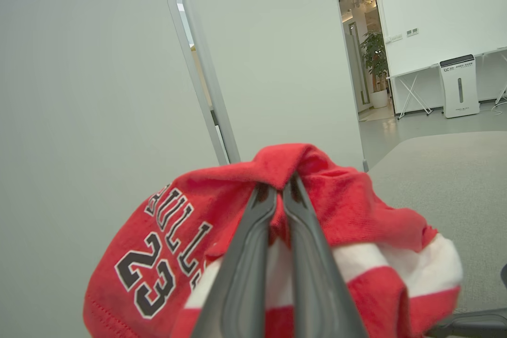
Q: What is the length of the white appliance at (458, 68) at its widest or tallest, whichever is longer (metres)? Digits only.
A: 0.664
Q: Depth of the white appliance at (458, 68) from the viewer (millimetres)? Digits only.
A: 2486
